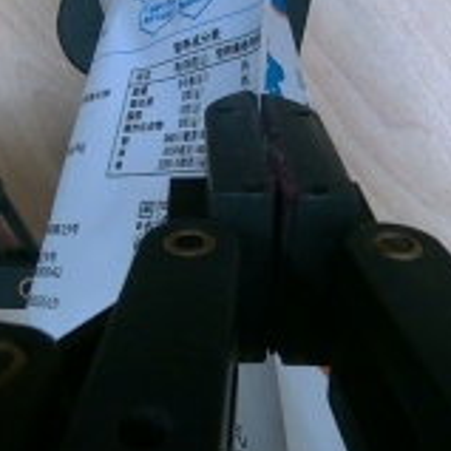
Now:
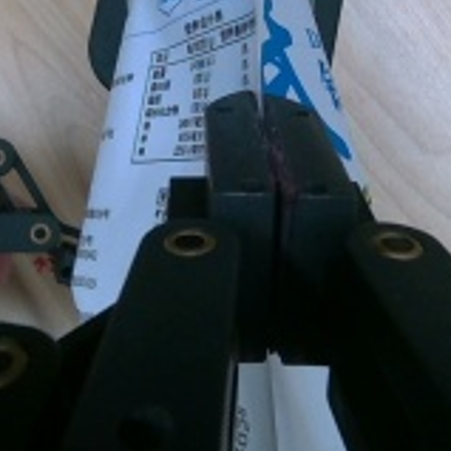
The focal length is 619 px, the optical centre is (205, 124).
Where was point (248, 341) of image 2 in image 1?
on the gripper
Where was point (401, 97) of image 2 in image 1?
[367, 71]
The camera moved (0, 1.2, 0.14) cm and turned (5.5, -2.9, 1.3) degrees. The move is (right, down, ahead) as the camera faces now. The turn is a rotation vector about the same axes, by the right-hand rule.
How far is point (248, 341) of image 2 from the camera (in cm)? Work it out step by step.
Match in image 1: it moves with the camera, so can't triangulate
Estimated depth ≈ 8.2 cm
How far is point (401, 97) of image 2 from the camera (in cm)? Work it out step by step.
Match in image 1: (367, 71)
Lens distortion: small
Corrected for the turn = (367, 71) rotated by (-5.5, 2.9, -1.3) degrees = (400, 126)
Disparity in y = 126 - 97 = 29 px
Pixels from centre = 126 - 124 = 2 px
Depth = (focal length * move down - pixels from centre * move ahead) / disparity = (619 * 1.2 - 2 * 0.14) / 29 = (742.8 - 0.28) / 29 = 742.52 / 29 = 25.6 cm
